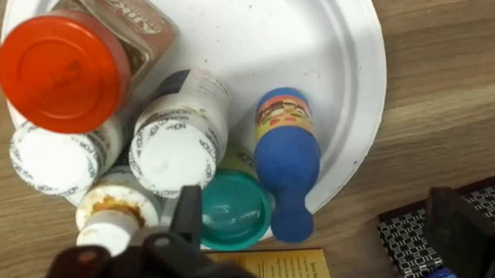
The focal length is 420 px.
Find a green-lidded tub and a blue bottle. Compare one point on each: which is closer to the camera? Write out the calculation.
Green-lidded tub: pixel (234, 210), depth ≈ 23.0 cm
Blue bottle: pixel (288, 163), depth ≈ 18.6 cm
Depths: 18.6 < 23.0
Closer: blue bottle
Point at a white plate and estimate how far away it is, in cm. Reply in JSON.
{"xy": [268, 15], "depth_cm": 23.8}
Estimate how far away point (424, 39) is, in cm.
24.4
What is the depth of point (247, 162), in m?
0.248
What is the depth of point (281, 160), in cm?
18.8
